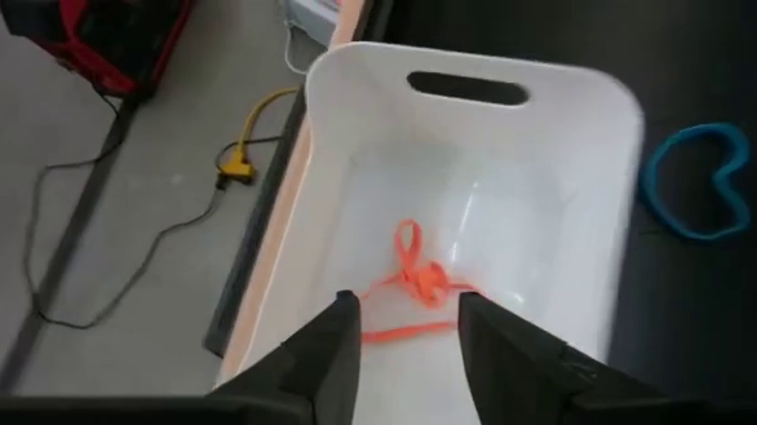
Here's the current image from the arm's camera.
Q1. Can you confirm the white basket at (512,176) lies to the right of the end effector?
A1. yes

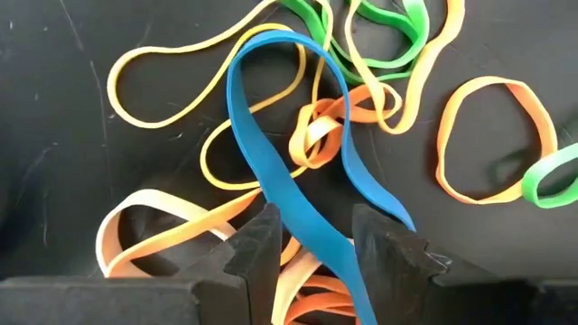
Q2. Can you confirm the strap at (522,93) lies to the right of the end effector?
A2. yes

